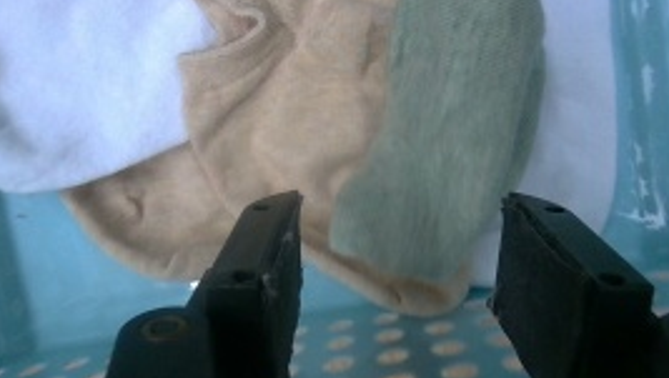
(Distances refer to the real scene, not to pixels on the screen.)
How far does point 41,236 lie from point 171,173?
0.185 feet

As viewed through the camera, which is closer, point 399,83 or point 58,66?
point 399,83

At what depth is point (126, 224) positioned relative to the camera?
0.186 meters

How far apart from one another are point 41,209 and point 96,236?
0.038 metres

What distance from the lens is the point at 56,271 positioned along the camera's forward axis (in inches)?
7.87

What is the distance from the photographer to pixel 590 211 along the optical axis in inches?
7.14

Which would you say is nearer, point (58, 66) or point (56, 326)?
point (58, 66)

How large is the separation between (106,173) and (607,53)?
0.170m

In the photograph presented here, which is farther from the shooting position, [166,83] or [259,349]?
[166,83]

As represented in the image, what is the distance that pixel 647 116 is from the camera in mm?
187

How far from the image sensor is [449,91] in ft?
0.474

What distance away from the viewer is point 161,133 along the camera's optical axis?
17.8 cm

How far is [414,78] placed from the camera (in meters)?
0.150

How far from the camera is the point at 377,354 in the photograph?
14.8 centimetres

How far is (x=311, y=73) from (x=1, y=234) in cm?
12.9

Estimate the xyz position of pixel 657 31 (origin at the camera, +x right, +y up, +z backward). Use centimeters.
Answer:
(11.1, 5.4, -18.5)

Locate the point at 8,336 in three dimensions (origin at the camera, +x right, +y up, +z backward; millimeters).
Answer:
(-121, -55, -201)
